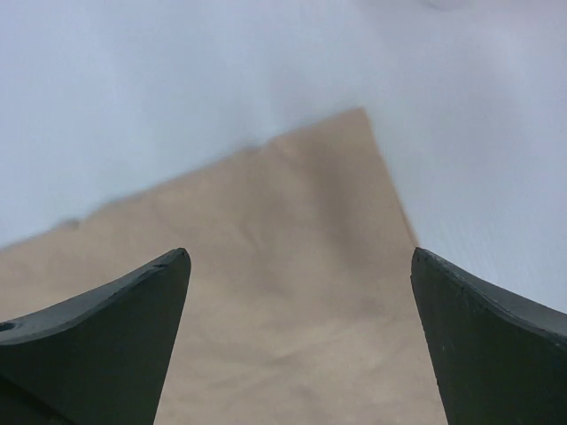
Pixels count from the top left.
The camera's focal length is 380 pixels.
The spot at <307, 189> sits 23.4 cm from the camera.
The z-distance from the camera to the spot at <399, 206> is 23.2 cm.
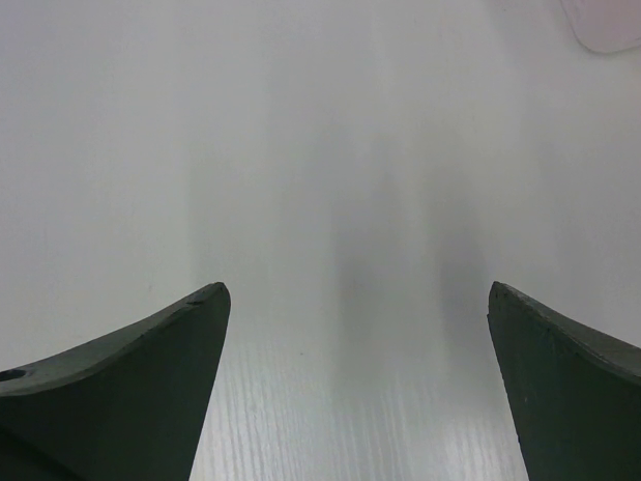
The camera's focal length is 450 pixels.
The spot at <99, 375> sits 8.1 cm from the camera.
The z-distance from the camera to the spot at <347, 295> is 22.9 cm.
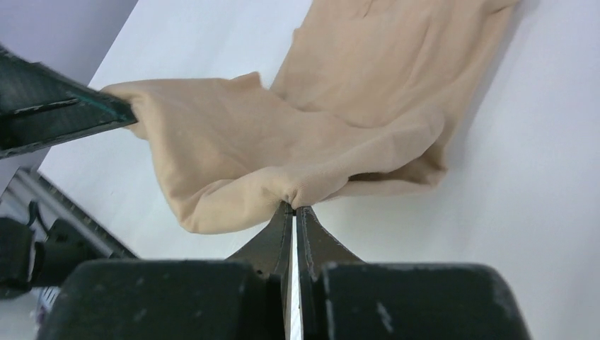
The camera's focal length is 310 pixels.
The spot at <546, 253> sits 24.8 cm from the camera.
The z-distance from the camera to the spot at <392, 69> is 33.9 cm.
